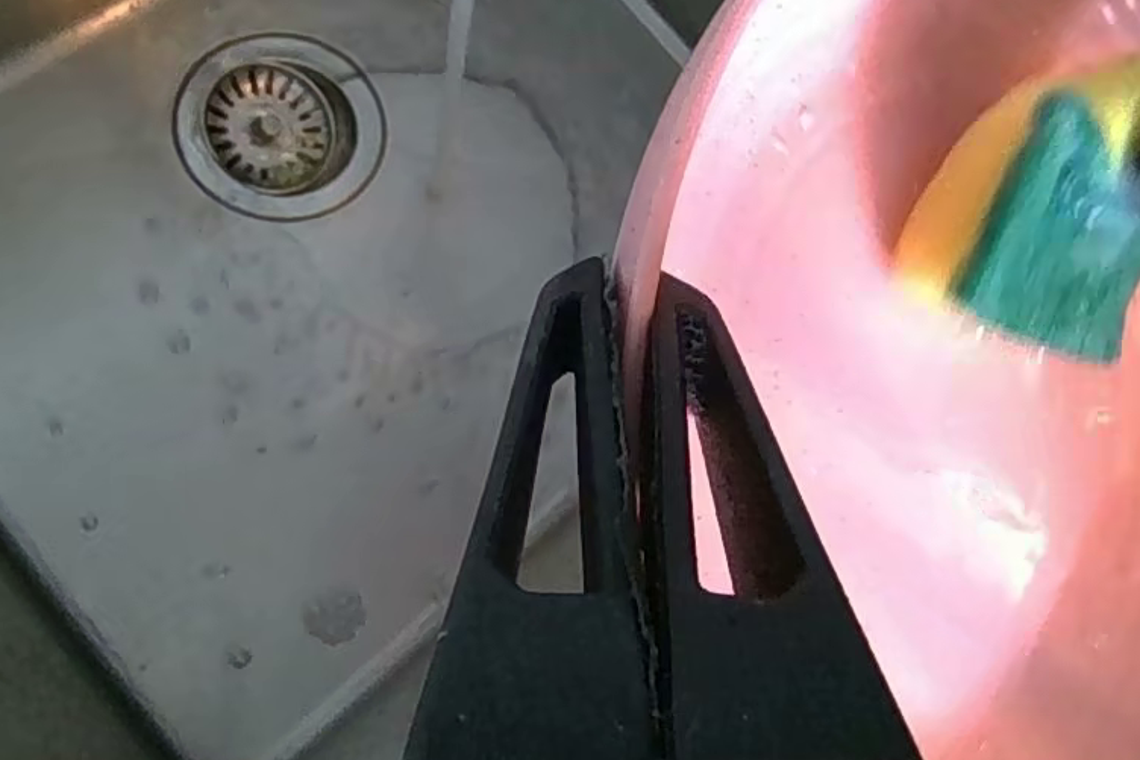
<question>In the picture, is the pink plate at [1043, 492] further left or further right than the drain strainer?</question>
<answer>right</answer>
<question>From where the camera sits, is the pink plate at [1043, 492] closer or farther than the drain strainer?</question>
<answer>closer</answer>
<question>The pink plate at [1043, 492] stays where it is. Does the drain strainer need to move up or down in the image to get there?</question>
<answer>down</answer>
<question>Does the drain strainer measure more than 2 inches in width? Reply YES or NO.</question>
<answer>YES</answer>
